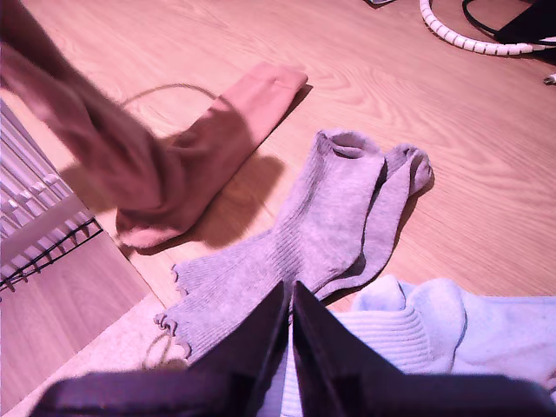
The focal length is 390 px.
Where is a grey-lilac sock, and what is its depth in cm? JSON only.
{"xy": [311, 245], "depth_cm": 31.0}
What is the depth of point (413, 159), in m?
0.32
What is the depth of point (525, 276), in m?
0.28
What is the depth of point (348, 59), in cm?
45.9
